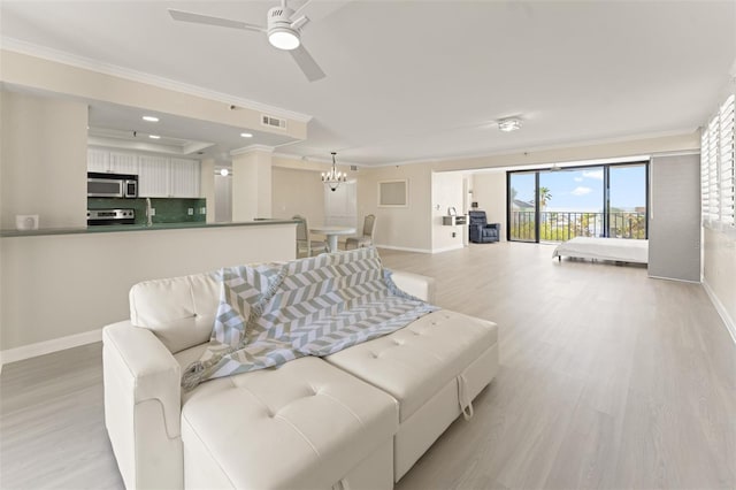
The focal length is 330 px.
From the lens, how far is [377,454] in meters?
1.28

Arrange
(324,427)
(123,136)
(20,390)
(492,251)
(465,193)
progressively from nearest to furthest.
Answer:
(324,427), (20,390), (123,136), (492,251), (465,193)

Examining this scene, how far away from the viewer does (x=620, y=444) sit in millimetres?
1690

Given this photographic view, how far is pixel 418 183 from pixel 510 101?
4844mm

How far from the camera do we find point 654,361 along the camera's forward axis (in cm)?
259

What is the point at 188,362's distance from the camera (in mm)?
1620

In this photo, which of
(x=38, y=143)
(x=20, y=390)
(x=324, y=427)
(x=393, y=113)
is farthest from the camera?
(x=393, y=113)

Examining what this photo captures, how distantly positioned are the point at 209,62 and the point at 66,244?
2.04 m

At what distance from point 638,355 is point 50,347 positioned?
4.92 metres

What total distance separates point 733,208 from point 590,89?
5.69ft

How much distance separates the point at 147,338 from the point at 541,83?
3994 millimetres

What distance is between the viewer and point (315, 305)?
2250 millimetres

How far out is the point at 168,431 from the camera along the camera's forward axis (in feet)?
4.14

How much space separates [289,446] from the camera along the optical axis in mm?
1055

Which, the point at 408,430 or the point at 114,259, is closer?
the point at 408,430

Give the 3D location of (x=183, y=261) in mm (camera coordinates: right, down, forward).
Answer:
(-2009, 182, 3604)

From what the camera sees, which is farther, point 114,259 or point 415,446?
point 114,259

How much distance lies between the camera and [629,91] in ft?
12.0

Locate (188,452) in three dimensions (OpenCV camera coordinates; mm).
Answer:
(-673, 776, 1237)

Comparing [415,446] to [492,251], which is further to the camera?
[492,251]

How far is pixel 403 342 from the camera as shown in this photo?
191 centimetres

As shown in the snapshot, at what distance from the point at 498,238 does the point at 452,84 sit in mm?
8422

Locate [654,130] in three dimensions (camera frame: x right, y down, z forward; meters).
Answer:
(4.68, -1.87, 5.40)
